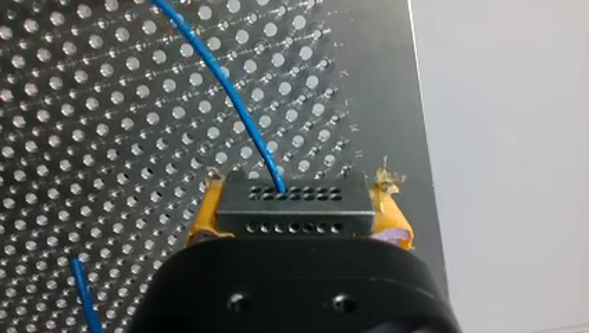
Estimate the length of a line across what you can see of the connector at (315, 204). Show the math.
Physical size ≈ 4.3 cm
Endpoints: (220, 203), (373, 205)
Size in the image = √((373 - 220)² + (205 - 203)²) = 153 px
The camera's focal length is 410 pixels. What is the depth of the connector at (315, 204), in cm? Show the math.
Distance from the camera = focal length · physical size / size in the image = 410 · 4.3 / 153 = 11.5 cm
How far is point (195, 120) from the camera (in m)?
0.309
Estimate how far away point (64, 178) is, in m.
0.330
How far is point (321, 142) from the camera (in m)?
0.310
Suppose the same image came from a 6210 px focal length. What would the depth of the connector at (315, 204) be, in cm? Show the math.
Distance from the camera = focal length · physical size / size in the image = 6210 · 4.3 / 153 = 174.5 cm
